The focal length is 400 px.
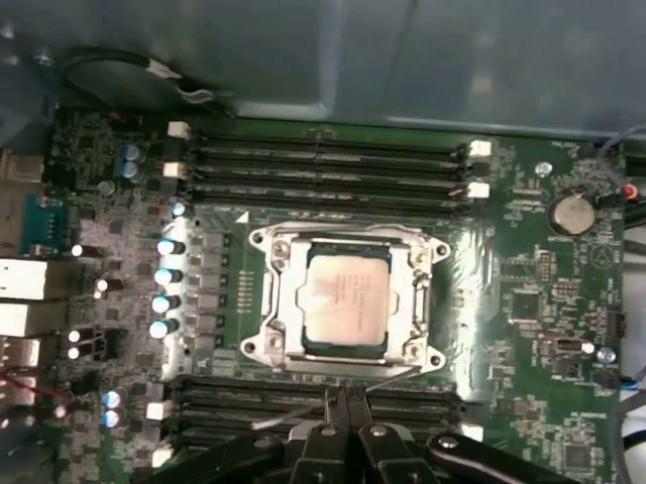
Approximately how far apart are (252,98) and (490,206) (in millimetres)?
133

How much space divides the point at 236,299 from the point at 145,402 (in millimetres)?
69

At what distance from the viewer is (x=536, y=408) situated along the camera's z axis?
0.202 meters

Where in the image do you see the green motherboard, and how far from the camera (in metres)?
[526, 303], 0.205 metres

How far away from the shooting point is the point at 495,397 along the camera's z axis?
20.2cm

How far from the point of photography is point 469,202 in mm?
195

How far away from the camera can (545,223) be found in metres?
0.207

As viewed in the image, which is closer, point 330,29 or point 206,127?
point 330,29

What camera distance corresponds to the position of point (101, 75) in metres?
0.170

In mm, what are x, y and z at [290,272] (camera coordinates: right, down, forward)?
(-15, 13, 199)

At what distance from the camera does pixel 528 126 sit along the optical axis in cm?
20.2

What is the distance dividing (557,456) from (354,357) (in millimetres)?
115

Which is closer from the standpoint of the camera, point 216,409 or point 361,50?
point 361,50

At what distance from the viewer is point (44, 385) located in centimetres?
19.5

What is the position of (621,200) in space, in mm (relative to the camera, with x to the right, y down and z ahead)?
(147, -23, 194)

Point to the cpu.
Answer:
(347, 300)

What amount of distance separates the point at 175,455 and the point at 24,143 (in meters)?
0.164

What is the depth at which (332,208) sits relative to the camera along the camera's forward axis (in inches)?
8.09
